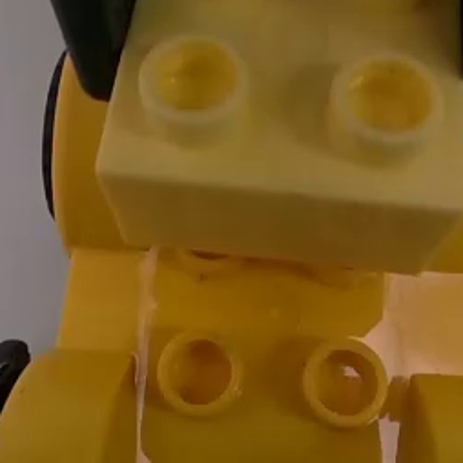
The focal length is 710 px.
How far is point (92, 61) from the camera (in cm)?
7.1
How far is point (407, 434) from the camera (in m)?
0.080
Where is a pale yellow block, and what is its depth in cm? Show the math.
Position in the image: (267, 166)
Edges: (121, 58), (462, 89)
Size in pixels = sqrt((462 - 121)^2 + (89 - 58)^2) = 342 px
Actual size ≈ 3.4 cm
Depth = focal length * actual size / size in pixels = 710 * 3.4 / 342 = 7.1 cm
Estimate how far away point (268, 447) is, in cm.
8.0
